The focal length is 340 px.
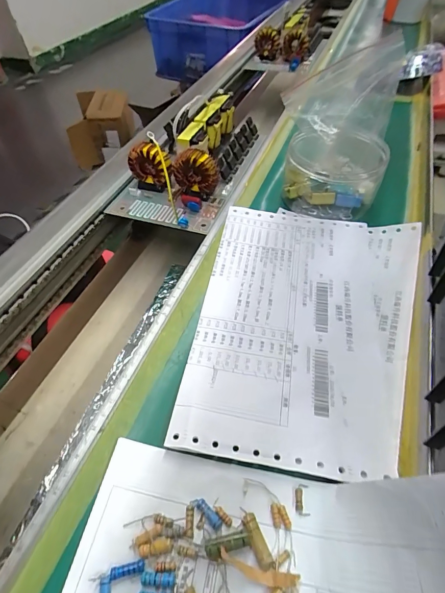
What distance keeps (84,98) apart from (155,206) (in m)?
2.011

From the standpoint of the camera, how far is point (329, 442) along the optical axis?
0.210 m

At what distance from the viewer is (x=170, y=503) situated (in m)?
0.197

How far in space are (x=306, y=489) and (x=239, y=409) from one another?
0.060 m

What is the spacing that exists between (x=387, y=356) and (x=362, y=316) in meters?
0.037

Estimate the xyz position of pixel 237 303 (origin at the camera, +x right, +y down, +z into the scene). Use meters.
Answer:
(0.012, 0.006, 0.282)

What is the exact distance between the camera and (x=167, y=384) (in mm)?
239

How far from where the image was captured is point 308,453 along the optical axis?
0.205 meters

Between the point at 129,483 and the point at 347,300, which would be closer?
the point at 129,483

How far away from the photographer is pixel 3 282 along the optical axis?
312mm

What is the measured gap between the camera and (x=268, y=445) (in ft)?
0.683

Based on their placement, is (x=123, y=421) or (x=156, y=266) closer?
(x=123, y=421)

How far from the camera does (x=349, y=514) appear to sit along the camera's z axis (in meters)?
0.181

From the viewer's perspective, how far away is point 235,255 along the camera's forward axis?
0.314 metres

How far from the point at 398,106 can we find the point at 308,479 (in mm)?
537

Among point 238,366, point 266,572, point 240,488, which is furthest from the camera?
point 238,366

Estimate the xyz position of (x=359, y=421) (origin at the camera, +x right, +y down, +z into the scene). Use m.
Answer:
(0.089, 0.082, 0.220)

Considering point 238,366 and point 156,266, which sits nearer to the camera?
point 238,366

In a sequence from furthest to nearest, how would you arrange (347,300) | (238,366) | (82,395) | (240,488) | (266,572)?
1. (82,395)
2. (347,300)
3. (238,366)
4. (240,488)
5. (266,572)

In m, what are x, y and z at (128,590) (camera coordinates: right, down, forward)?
(-0.047, 0.149, 0.171)

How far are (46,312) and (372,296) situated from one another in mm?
313

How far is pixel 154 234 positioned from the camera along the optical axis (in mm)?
510
